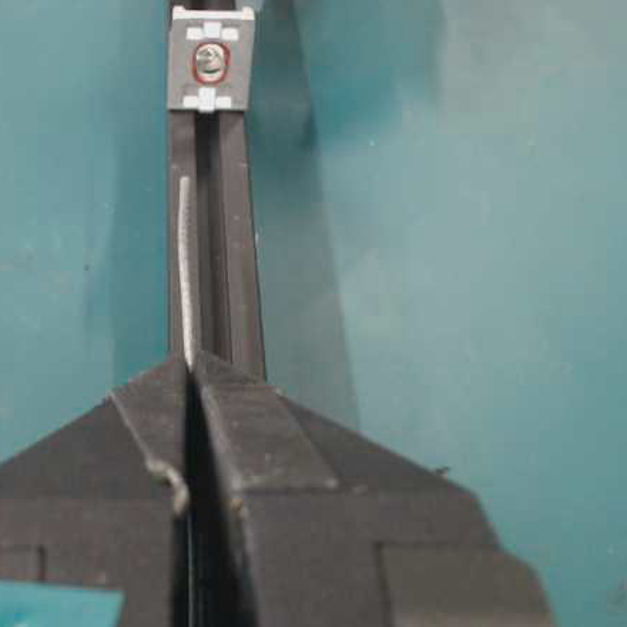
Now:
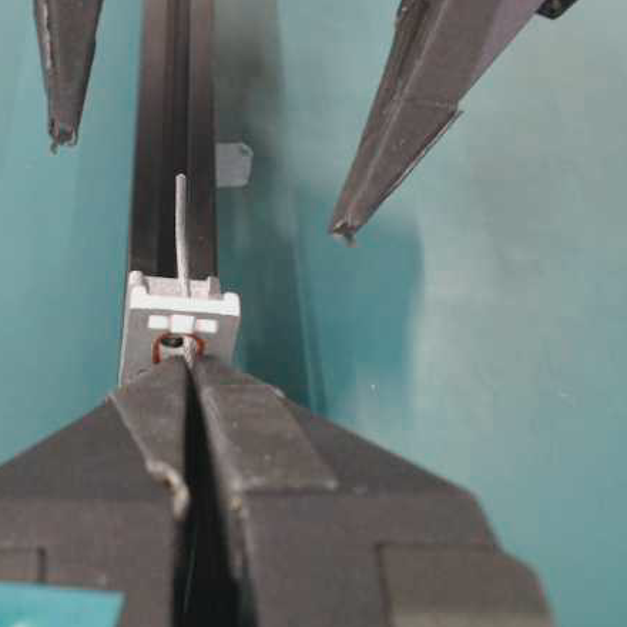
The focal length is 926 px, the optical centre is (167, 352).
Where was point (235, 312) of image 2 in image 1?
[250, 18]
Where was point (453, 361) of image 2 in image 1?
[439, 125]
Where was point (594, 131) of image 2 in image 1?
out of view
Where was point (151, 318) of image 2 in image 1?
[189, 29]
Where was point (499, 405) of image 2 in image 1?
[477, 153]
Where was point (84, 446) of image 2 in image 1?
on the gripper
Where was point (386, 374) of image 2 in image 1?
[383, 136]
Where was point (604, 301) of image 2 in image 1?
[566, 79]
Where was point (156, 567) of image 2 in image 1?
on the gripper
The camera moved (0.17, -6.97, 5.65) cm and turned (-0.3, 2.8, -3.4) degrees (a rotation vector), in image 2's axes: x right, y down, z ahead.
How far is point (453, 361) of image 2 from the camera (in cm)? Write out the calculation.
Match in image 1: (439, 125)
Lens distortion: small
Without the rotation = (439, 125) rotated by (0.3, -2.8, 3.4) degrees = (404, 138)
Disparity in y = 138 - 361 = -223 px
Pixels from centre = 138 - 352 = -214 px
Depth = (focal length × move down - pixels from centre × move ahead) / disparity = (926 × (-6.97) - (-214) × 5.65) / (-223) = (-6454.22 - (-1209.1)) / (-223) = -5245.12 / (-223) = 23.5 cm
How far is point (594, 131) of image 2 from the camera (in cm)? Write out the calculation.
Match in image 1: out of view, so can't triangulate
Depth by eye ≈ 29.7 cm
